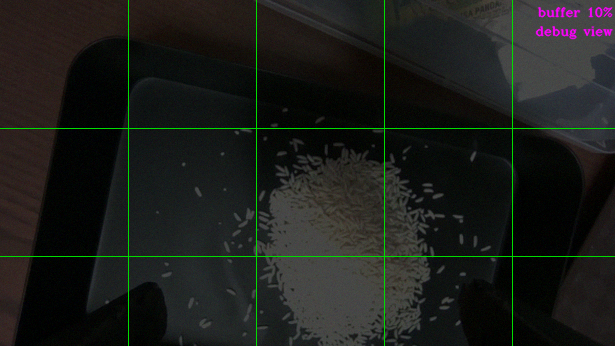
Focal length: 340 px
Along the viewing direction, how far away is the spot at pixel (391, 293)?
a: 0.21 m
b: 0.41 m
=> a
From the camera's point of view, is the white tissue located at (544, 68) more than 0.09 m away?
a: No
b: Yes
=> b
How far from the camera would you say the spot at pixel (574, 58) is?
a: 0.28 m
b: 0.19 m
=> b
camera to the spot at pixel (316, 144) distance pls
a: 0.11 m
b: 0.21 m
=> b
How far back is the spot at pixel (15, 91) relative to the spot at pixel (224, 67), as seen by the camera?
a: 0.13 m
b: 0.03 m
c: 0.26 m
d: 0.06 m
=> b
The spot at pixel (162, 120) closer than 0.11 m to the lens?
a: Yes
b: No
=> b
